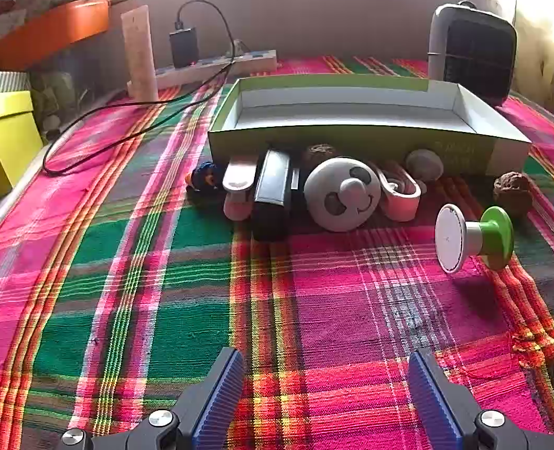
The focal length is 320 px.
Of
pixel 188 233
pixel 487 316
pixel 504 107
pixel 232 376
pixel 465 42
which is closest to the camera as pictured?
pixel 232 376

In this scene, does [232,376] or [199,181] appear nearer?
[232,376]

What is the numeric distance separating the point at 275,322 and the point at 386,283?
0.06 meters

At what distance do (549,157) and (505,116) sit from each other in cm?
11.2

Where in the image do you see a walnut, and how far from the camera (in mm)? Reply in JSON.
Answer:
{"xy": [513, 192], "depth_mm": 162}

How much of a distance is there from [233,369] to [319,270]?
0.07 m

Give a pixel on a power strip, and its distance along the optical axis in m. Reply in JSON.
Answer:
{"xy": [216, 66], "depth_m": 0.474}

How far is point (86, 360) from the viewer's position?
12.7 centimetres

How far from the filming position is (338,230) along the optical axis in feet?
0.57

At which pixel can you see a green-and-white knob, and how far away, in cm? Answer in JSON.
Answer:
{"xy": [476, 239], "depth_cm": 13.0}

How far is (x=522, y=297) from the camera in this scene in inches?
4.96

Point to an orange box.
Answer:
(49, 30)

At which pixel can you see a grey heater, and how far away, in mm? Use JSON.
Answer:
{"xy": [476, 53], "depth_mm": 303}

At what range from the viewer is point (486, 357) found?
10.7 centimetres

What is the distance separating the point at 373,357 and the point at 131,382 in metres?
0.10

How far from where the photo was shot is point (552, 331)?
10.8 centimetres

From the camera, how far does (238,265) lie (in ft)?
0.53

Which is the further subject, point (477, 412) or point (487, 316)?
point (487, 316)

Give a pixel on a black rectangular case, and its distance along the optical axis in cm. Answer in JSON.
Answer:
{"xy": [271, 195], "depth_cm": 16.2}

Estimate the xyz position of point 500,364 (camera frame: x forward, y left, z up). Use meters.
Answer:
(0.102, -0.093, -0.057)

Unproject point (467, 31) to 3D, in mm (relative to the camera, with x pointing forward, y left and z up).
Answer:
(291, -214, 248)

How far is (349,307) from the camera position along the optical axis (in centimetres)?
13.6

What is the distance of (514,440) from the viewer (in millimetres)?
47
